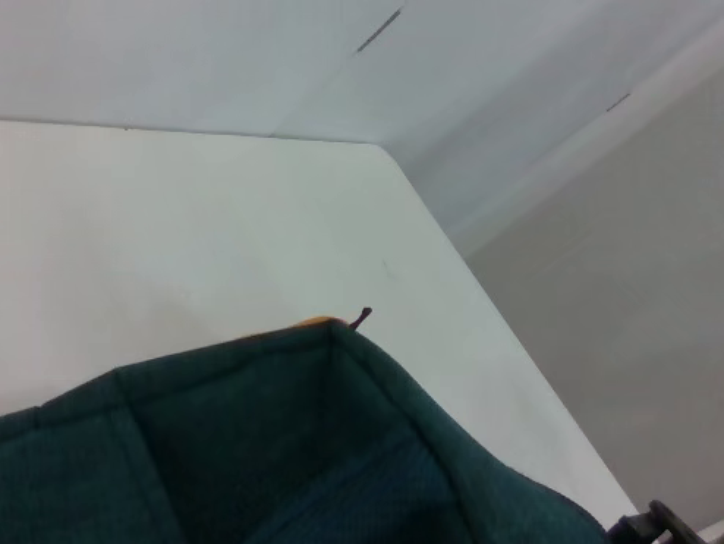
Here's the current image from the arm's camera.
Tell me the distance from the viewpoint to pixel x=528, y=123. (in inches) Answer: About 43.7 in from the camera.
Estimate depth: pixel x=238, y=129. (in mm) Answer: That's 686 mm.
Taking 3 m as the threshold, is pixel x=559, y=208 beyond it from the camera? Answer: Nope
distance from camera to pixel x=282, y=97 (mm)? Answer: Approximately 676 mm.
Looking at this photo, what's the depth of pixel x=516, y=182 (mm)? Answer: The depth is 1355 mm.
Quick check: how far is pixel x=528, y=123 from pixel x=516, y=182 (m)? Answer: Best guess: 0.250 m.
